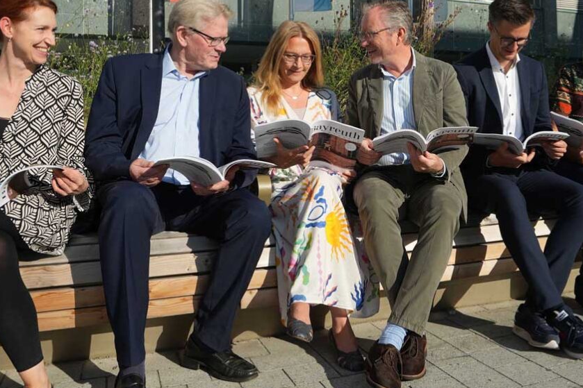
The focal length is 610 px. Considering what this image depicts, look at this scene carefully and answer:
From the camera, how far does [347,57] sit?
6.62 metres

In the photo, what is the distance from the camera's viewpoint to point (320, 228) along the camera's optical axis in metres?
2.98

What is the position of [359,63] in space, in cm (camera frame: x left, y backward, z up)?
(-72, -652, 139)

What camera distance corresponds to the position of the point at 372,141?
3051 millimetres

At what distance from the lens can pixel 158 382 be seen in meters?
2.81

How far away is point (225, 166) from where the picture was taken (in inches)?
110

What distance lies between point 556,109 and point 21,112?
3465 mm

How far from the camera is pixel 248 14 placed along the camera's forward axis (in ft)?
47.1

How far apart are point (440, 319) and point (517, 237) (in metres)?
0.70

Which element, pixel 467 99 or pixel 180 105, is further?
pixel 467 99

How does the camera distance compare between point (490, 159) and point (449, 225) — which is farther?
point (490, 159)

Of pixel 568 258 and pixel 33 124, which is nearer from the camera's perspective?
pixel 33 124

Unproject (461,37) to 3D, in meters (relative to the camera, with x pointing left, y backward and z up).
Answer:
(-4.49, -16.40, 4.16)

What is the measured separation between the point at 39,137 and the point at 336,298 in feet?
5.22

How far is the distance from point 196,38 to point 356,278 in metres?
1.46

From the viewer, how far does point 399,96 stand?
354 cm

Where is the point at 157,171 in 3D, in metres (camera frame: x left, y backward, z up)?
(0.61, -2.76, 0.10)

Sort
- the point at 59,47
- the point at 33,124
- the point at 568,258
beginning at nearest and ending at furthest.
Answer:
the point at 33,124 → the point at 568,258 → the point at 59,47

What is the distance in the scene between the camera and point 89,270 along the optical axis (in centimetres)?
274

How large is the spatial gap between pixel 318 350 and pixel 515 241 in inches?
47.0

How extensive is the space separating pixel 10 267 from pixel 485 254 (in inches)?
98.4

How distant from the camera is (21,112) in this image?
2735 millimetres

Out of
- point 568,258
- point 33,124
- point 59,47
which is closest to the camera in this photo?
point 33,124
